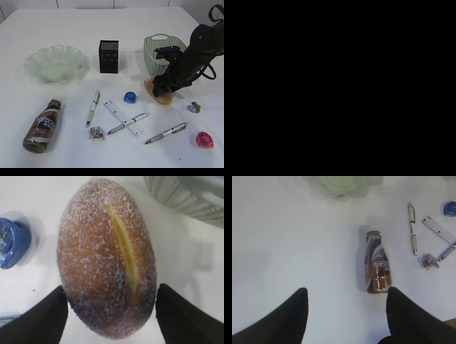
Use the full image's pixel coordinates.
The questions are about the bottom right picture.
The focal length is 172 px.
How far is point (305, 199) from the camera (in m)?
0.46
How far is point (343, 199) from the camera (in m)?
0.47
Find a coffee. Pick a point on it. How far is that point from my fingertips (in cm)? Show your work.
Where the fingertips would meet: at (347, 299), depth: about 12.0 cm
Coffee: at (376, 265), depth: about 38.4 cm
Ahead = object depth - fingertip depth = 38.4 - 12.0 = 26.4 cm
Right of the fingertips: about 6.9 cm
Down from the fingertips: about -0.7 cm
Distance = sqrt(ahead^2 + right^2 + down^2) = sqrt(26.4^2 + 6.9^2 + (-0.7)^2) = 27.3 cm
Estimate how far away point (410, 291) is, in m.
0.43
